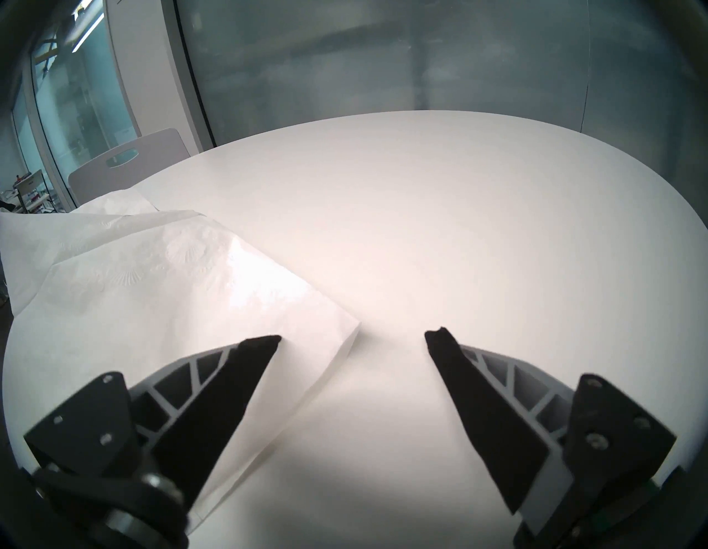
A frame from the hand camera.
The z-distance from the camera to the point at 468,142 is 424 millimeters.
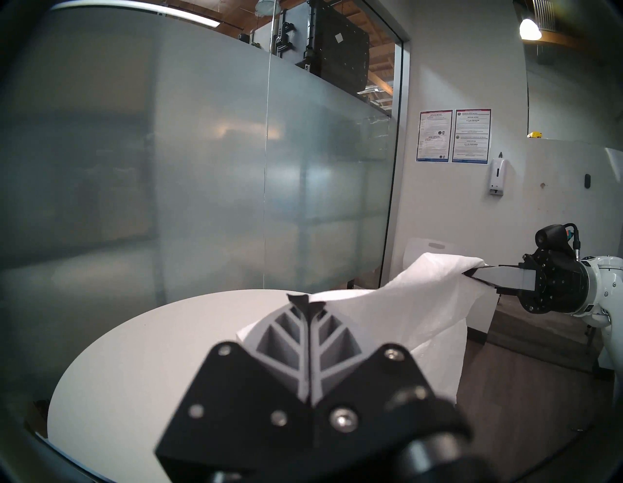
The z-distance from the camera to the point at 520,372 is 1488 millimeters.
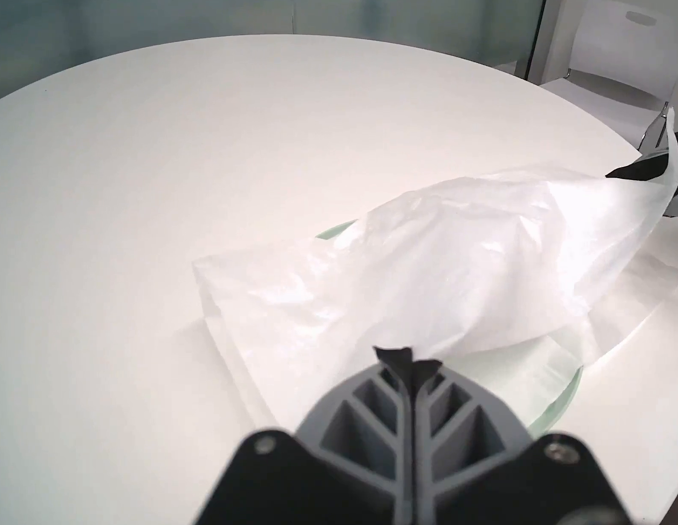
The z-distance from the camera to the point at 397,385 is 112 millimeters.
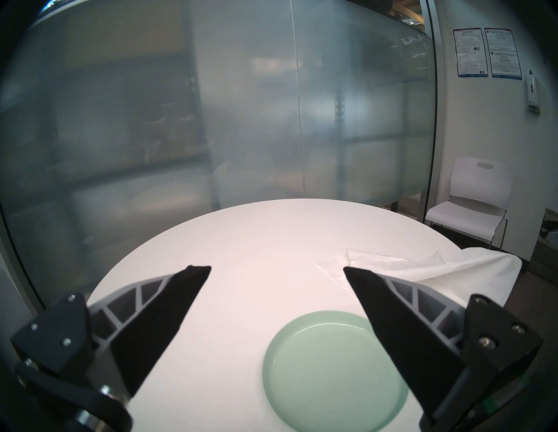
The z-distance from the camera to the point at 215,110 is 848 millimeters.
